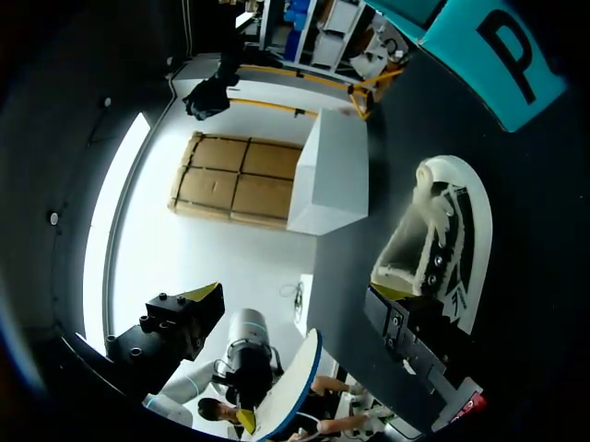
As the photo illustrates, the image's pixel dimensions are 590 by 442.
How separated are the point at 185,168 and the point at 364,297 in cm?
176.0

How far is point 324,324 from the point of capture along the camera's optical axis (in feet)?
1.783

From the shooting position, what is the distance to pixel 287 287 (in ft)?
5.118

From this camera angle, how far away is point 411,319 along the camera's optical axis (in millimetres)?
62

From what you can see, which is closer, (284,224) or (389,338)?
(389,338)

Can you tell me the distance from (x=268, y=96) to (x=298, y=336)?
2.490 m

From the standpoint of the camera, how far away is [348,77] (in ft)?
5.856

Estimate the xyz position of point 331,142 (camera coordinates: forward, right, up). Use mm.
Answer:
(458, 91, 190)

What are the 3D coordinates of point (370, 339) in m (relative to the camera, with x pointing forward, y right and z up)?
(0.306, 0.147, -0.238)

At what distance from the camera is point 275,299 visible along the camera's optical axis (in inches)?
59.99

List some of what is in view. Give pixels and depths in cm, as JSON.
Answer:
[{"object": "shoe", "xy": [448, 236], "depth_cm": 14.0}]

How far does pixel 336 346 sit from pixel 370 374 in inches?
6.83

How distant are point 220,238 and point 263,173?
2.191 ft

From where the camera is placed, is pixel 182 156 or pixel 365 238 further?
pixel 182 156

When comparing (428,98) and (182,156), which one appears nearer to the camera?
(428,98)

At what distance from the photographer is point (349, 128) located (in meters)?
0.483

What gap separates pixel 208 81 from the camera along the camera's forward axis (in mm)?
1152

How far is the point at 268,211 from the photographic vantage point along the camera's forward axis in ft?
5.094
